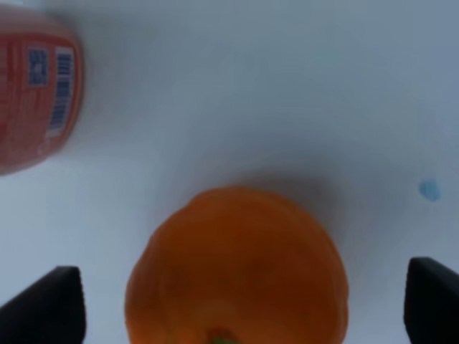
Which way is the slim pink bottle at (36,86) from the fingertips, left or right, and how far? Probably 2.4 in to the left.
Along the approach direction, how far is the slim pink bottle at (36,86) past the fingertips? About 1.2 in along the axis.
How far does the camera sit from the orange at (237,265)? It's 4.8 in away.
